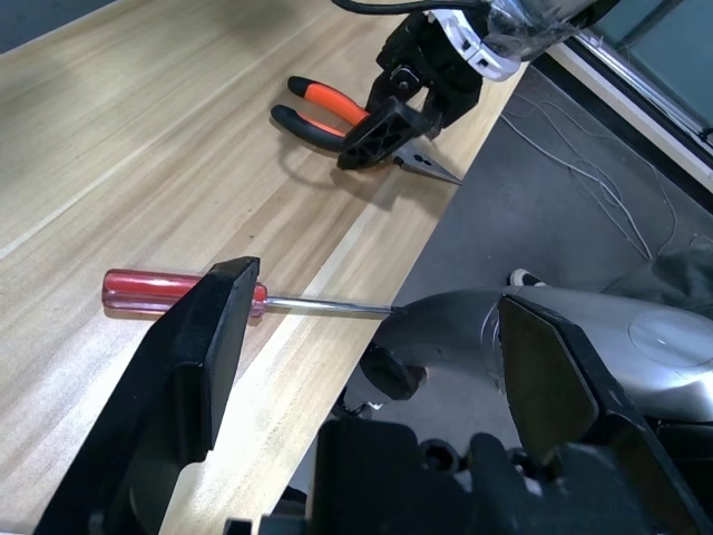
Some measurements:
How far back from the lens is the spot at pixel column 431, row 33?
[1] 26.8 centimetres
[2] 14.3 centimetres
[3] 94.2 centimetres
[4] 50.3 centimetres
1

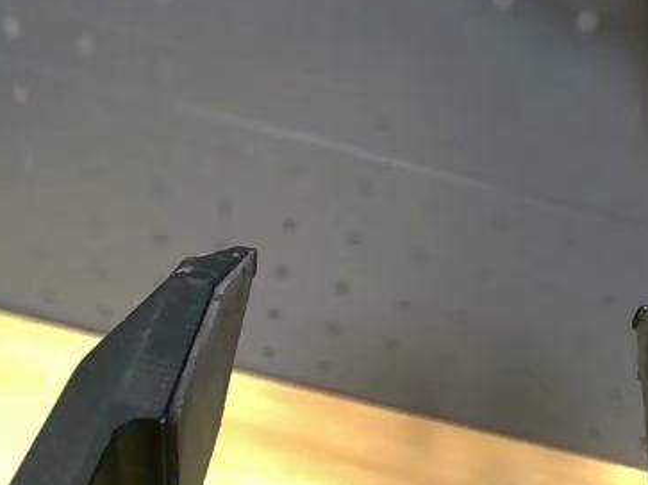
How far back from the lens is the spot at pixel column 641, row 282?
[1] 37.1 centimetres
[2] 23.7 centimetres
2

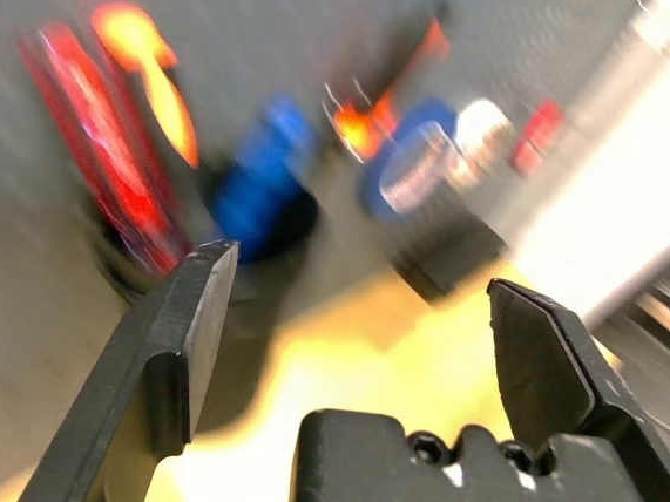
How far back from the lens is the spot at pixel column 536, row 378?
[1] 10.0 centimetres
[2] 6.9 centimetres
1

